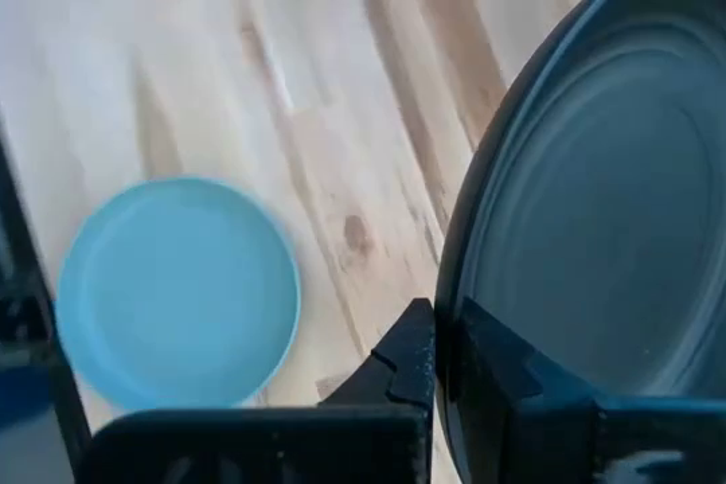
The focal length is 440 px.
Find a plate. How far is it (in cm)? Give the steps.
Pixel: (179, 303)
Edge pixels: (58, 296), (299, 289)
Apparent span = sqrt((299 - 58)^2 + (296 - 289)^2) = 241 px
Real span ≈ 18.9 cm
Distance = focal length * real span / apparent span = 440 * 18.9 / 241 = 34.5 cm
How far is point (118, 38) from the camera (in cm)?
36.0
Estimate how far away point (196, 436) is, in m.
0.03
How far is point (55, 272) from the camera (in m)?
0.35
